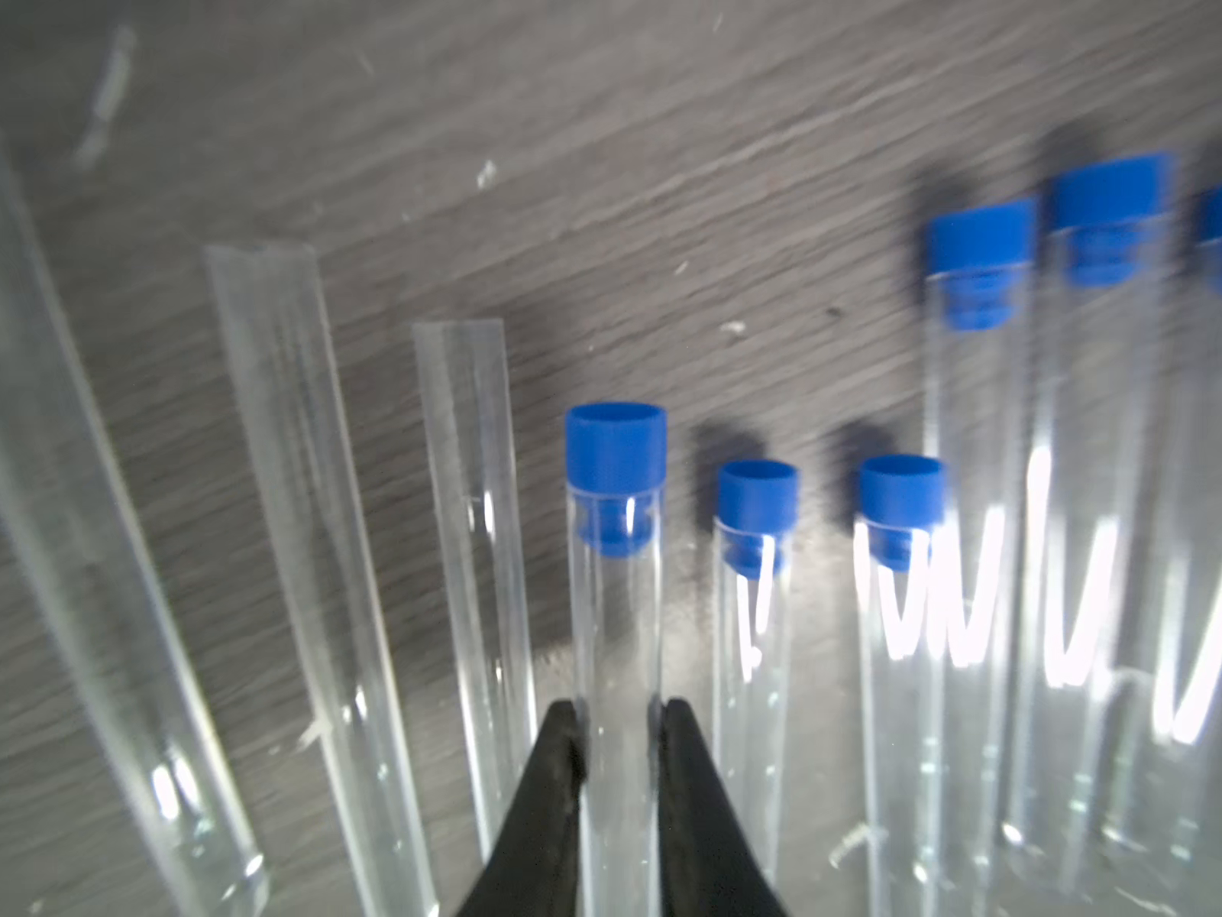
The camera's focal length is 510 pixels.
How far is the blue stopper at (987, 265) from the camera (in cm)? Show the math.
Physical size ≈ 2.0 cm
Edge pixels: (976, 209), (999, 325)
Size in the image = √((999 − 976)² + (325 − 209)²) = 118 px
Depth = focal length × physical size / size in the image = 510 × 2.0 / 118 = 8.6 cm
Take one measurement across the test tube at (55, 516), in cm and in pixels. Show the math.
Physical size ≈ 2.3 cm
Edge pixels: (7, 534), (126, 490)
Size in the image = √((126 − 7)² + (534 − 490)²) = 127 px
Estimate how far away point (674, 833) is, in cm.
6.5
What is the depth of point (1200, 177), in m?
0.104
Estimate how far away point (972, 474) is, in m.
0.112
